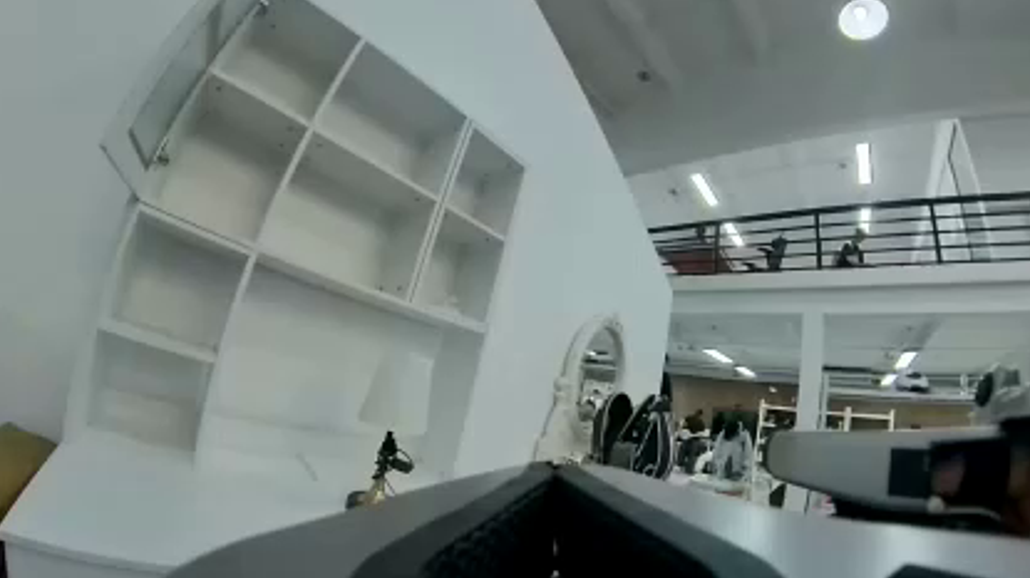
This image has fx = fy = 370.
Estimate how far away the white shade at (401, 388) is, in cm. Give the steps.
Real size ≈ 19.0 cm
Endpoints: (389, 431), (413, 352)
Apparent size = √((413 - 389)² + (431 - 352)²) = 83 px
Depth = focal length · real size / apparent size = 370 · 19.0 / 83 = 84.7 cm
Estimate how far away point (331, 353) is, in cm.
107.8
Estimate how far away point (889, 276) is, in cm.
341.9
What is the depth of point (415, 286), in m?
1.038
